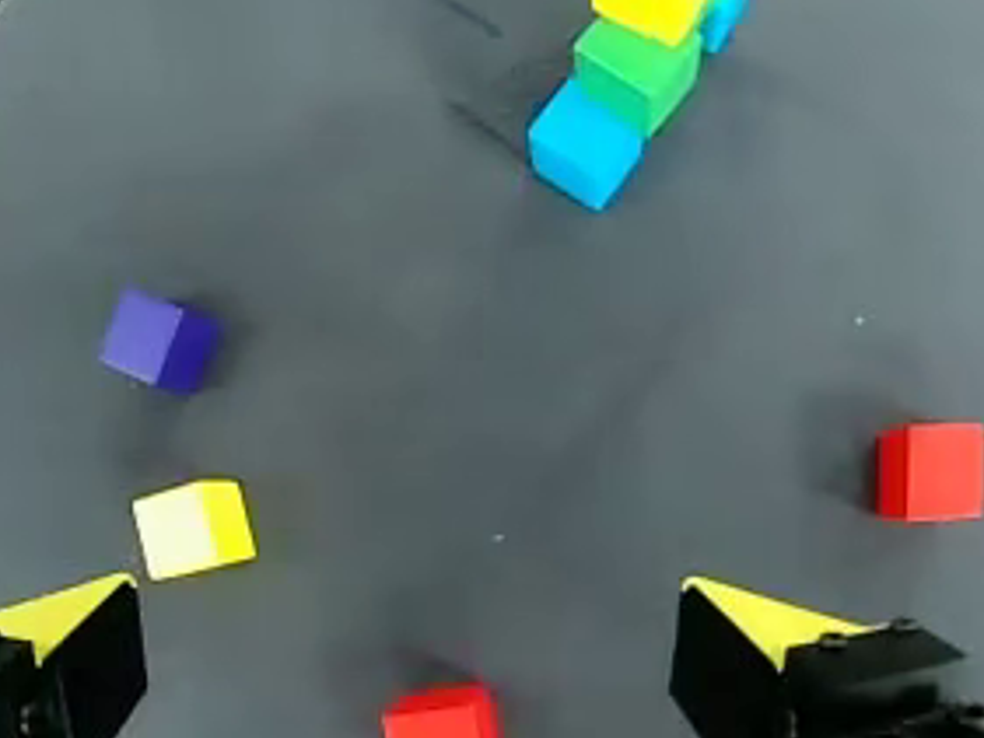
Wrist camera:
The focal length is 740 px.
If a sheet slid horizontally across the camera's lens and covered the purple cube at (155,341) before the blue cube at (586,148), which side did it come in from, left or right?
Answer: Left
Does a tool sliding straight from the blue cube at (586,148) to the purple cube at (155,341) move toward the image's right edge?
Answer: No
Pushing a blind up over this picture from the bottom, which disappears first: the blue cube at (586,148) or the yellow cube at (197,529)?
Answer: The yellow cube
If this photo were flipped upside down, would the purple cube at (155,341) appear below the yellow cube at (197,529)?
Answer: Yes
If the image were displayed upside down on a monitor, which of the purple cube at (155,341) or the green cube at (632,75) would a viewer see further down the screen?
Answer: The green cube
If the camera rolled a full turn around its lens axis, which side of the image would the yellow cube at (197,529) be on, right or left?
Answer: Left
